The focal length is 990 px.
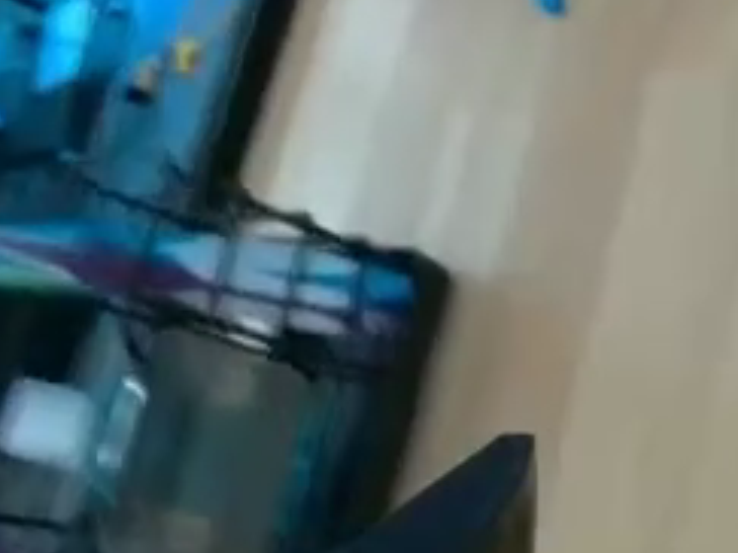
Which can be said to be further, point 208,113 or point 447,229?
point 208,113

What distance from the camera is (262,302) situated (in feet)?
1.012

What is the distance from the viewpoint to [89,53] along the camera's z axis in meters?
3.541

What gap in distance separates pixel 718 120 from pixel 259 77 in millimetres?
275

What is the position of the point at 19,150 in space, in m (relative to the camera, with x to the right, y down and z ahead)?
(-1.093, -0.404, 3.514)

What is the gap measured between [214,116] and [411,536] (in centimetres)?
43.2

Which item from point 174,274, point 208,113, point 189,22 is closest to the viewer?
point 174,274

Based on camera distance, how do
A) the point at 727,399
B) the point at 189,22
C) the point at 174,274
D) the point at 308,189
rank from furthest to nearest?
1. the point at 189,22
2. the point at 308,189
3. the point at 174,274
4. the point at 727,399

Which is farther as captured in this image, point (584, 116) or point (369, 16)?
point (369, 16)

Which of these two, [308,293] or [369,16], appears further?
[369,16]

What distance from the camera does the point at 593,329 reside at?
0.282 m

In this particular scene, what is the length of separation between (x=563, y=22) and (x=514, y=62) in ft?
0.077

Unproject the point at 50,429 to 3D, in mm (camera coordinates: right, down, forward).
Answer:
(-93, 47, 323)

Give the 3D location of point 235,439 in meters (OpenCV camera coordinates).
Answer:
(-0.034, 0.044, 0.279)

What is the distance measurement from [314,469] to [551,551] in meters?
0.084

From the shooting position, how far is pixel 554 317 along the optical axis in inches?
11.69

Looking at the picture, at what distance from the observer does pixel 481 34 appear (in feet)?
1.229

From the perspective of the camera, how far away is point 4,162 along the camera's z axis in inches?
140.04

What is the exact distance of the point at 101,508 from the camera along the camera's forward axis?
11.31 inches

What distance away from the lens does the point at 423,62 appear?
399mm

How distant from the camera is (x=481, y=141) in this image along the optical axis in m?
0.354

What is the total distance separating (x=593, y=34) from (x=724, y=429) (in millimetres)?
149

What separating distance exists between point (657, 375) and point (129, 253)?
0.497 feet
